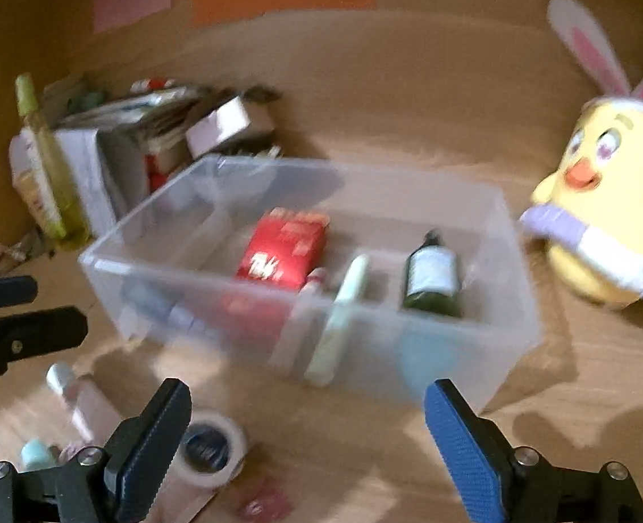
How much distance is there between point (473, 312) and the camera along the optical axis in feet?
0.781

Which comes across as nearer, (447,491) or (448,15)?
(447,491)

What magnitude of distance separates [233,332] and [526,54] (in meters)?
0.354

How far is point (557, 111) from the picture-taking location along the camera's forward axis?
0.275m

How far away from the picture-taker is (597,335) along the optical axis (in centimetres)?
21.4

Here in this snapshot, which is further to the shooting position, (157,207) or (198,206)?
(198,206)

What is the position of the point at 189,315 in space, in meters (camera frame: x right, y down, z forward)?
(-0.075, 0.030, 0.189)

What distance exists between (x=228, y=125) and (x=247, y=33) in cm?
12.1

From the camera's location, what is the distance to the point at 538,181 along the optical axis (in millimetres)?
325

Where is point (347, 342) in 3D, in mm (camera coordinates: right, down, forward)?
(12, 38, 162)

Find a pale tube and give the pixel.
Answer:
(341,307)

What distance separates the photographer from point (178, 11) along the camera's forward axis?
32.1 cm

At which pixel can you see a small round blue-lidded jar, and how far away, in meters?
(208, 447), 0.154 meters

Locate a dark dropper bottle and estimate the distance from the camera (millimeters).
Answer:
(430,275), 212 millimeters

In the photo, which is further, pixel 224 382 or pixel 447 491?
pixel 224 382

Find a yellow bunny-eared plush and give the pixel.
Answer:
[625, 202]

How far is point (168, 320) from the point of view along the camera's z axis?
0.202m

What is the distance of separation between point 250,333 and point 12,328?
120 millimetres

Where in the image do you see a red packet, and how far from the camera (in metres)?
(282, 252), 0.271 metres

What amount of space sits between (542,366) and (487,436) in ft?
0.540

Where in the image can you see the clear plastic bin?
[493, 371]

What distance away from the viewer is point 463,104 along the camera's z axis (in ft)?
1.021

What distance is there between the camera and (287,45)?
327 mm
